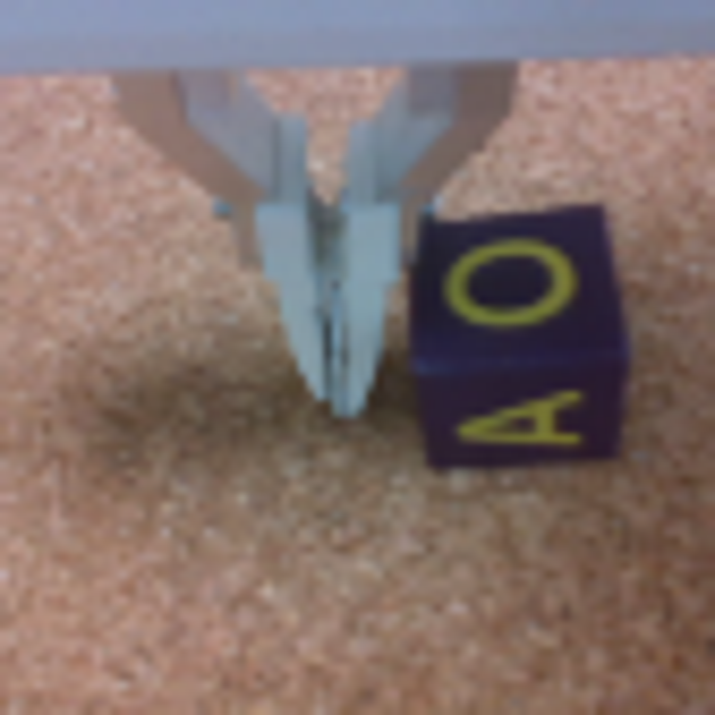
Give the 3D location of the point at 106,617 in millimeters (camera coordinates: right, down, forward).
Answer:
(-46, 46, 161)

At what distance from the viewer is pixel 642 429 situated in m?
0.164

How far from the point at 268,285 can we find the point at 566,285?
0.250 feet

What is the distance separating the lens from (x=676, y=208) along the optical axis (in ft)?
0.634

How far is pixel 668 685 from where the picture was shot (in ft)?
0.456

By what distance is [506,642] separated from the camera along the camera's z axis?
0.146 m

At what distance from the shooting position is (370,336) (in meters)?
0.218

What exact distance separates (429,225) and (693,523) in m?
0.068

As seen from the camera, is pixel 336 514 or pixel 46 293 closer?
pixel 336 514

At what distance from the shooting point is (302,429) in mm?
176

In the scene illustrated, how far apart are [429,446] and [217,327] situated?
6.0cm

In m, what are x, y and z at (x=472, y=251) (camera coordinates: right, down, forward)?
(0.018, -0.018, 0.151)

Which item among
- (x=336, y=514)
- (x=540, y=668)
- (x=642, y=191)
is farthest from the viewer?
(x=642, y=191)

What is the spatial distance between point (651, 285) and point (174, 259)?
10.5 centimetres

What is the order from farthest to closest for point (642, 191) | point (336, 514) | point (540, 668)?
point (642, 191)
point (336, 514)
point (540, 668)

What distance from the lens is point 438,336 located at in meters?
0.143

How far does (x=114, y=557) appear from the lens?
168 millimetres

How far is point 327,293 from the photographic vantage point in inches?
8.77

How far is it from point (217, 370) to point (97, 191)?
67 mm

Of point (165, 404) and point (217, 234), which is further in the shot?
point (217, 234)

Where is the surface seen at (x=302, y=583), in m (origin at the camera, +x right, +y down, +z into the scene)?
(-0.011, 0.040, 0.158)

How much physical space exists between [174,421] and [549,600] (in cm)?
8.1

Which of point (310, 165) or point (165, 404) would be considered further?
point (310, 165)
